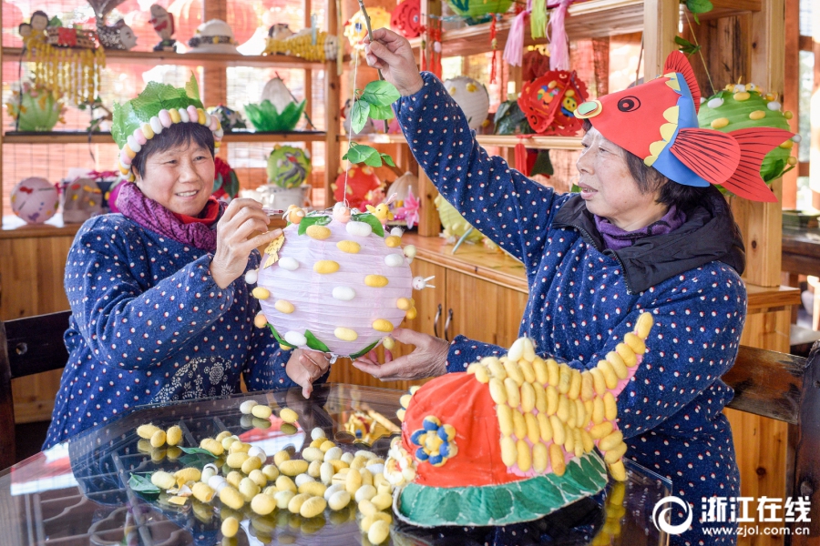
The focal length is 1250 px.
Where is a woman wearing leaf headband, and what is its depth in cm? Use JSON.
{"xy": [166, 277], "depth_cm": 236.3}
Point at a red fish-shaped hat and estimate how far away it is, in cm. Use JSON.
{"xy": [681, 135], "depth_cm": 208.9}
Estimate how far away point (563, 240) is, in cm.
226.4
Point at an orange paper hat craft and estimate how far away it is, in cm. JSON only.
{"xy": [510, 437], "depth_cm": 170.5}
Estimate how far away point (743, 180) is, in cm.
211.8
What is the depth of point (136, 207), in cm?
236.8
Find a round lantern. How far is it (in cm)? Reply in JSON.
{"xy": [334, 283], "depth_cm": 194.8}
